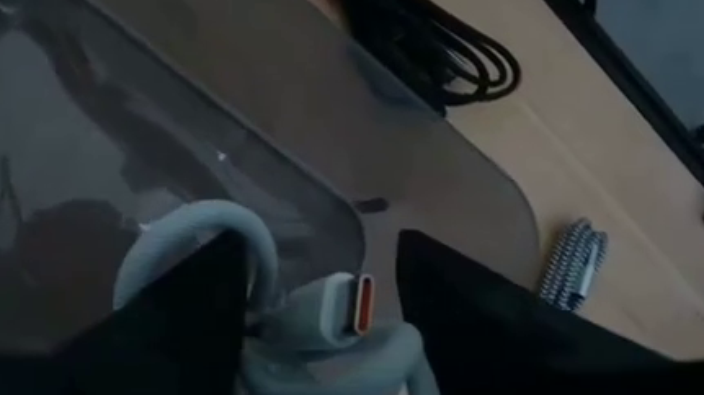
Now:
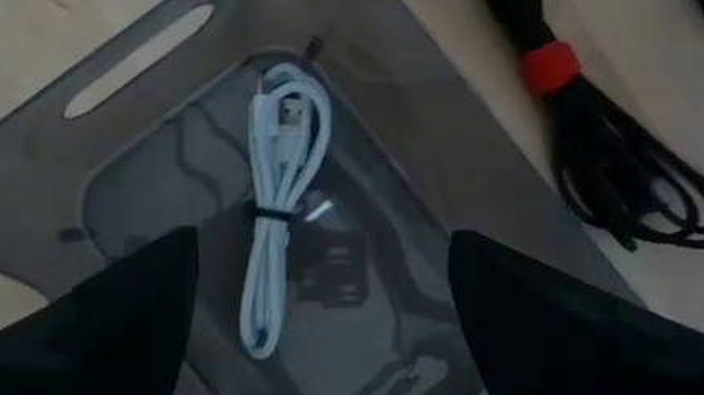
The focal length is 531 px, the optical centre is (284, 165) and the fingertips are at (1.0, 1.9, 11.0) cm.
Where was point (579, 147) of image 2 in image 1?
[370, 25]
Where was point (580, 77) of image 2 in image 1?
out of view
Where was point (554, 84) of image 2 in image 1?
out of view
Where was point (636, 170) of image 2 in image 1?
[429, 38]
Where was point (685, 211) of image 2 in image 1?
[476, 70]
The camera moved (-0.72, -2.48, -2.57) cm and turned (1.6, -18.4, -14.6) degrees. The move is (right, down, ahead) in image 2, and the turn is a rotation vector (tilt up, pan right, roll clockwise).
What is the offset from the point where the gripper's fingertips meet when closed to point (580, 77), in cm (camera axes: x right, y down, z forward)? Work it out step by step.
Same point in image 1: out of view, so can't triangulate
Depth by eye: about 22.8 cm
Right of the camera: about 12.9 cm
Down from the camera: about -3.8 cm
Offset = (right, down, depth) - fingertips = (12.9, -3.8, 22.8) - (1.0, 1.9, 11.0) = (11.9, -5.7, 11.8) cm
Would the fingertips close on that exact spot? no
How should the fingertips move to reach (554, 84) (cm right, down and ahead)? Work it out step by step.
Same point in image 1: out of view, so can't triangulate
Depth by eye: about 22.8 cm
Right of the camera = (x - centre x) * depth / focal length = (554 - 284) * 22.8 / 531 = 11.6 cm
Down from the camera = (y - centre y) * depth / focal length = (84 - 165) * 22.8 / 531 = -3.5 cm
Offset = (right, down, depth) - fingertips = (11.6, -3.5, 22.8) - (1.0, 1.9, 11.0) = (10.6, -5.4, 11.8) cm
Would the fingertips close on that exact spot? no
